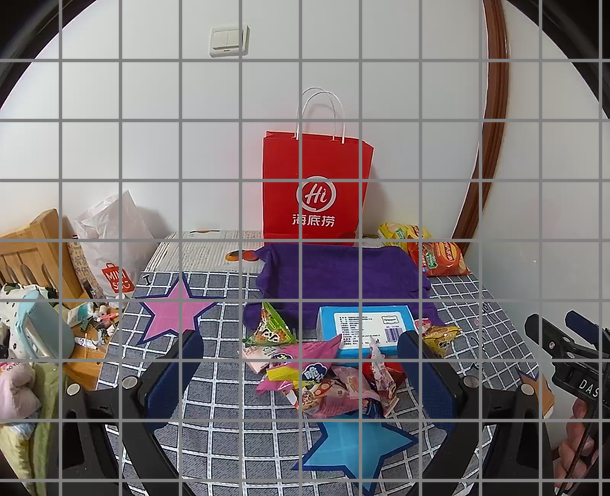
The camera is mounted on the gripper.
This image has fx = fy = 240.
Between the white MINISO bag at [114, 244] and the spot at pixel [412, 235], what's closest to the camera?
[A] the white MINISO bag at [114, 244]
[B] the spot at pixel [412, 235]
[A]
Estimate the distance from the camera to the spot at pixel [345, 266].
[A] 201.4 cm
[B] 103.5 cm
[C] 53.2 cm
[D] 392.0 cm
[C]
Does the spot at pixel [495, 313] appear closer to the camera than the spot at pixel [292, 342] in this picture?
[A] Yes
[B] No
[B]
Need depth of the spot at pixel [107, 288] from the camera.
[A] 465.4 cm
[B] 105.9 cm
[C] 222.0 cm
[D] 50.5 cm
[D]
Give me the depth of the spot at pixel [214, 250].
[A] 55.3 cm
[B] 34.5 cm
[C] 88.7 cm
[A]
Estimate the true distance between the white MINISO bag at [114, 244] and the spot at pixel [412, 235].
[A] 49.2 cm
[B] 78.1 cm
[B]
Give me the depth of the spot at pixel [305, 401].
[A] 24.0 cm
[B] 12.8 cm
[A]
